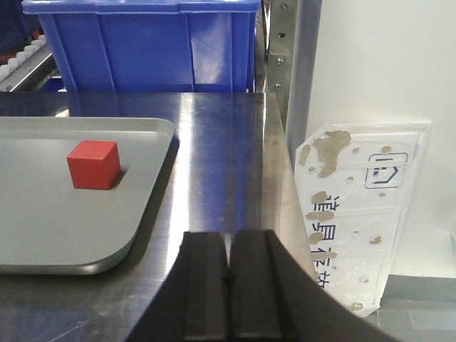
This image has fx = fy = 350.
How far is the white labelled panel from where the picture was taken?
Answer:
Roughly 92 centimetres
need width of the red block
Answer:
Roughly 5 centimetres
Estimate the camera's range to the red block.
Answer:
Roughly 32 centimetres
